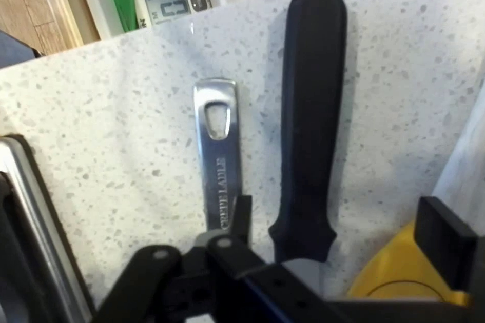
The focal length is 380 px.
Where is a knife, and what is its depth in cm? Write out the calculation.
Location: (301, 231)
Endpoints: (281, 139), (334, 142)
Size in the image = √((334 − 281)² + (142 − 139)²) = 53 px
True size ≈ 2.6 cm
Depth = focal length × true size ÷ size in the image = 380 × 2.6 ÷ 53 = 18.6 cm
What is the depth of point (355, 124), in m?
0.199
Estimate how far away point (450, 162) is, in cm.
19.6
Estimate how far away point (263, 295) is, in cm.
8.9
